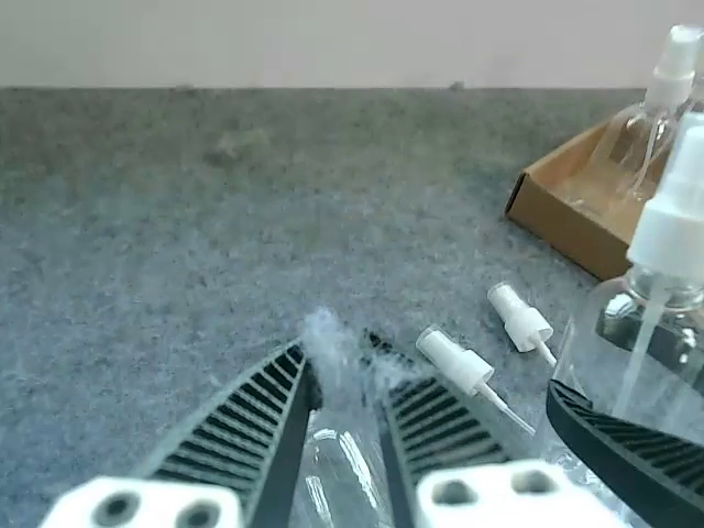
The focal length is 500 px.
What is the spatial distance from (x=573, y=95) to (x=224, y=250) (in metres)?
0.399

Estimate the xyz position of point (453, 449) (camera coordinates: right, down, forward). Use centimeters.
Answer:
(1.7, 3.2, 8.4)

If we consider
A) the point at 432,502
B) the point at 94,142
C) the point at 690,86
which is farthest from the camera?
the point at 94,142

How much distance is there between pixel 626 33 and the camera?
19.55 inches

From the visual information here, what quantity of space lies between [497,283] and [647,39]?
360 millimetres

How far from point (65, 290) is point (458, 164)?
0.304 metres

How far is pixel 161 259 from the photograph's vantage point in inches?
12.62

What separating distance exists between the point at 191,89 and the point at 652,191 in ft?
1.351

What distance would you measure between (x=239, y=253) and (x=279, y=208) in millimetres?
52

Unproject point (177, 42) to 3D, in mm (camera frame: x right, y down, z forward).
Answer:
(-150, -190, 433)

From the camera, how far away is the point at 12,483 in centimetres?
22.4

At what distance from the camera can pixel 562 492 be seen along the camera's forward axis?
0.074 meters

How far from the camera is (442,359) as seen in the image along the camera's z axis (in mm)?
272

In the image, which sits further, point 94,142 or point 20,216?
point 94,142

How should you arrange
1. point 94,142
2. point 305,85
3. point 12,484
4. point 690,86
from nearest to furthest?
point 12,484 → point 690,86 → point 94,142 → point 305,85

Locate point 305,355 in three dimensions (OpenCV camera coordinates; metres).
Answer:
(-0.011, 0.022, 0.118)

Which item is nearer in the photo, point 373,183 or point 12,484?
point 12,484

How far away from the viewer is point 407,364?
102 mm

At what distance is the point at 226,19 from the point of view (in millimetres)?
425

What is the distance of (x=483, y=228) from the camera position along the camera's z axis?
36.6 cm

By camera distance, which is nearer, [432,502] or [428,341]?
[432,502]

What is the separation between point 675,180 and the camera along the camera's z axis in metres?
0.134
